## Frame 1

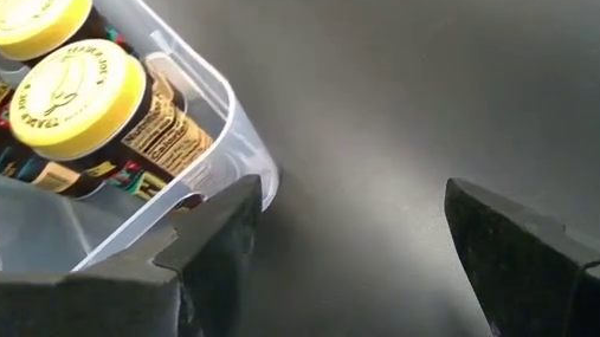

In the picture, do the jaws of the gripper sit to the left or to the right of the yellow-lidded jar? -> Right.
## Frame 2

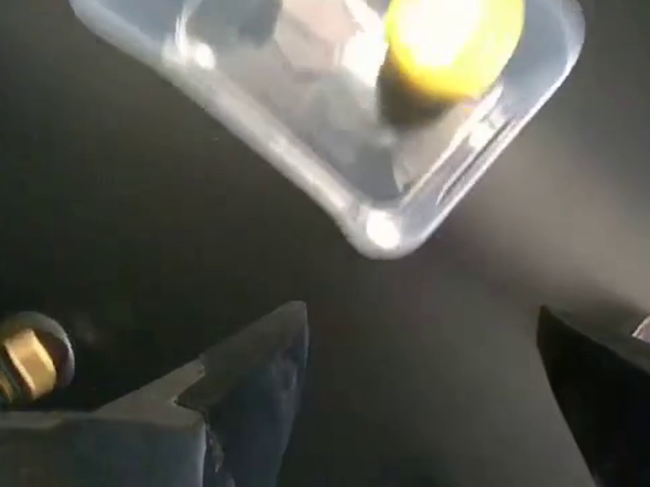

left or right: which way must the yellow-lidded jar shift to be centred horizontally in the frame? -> Left.
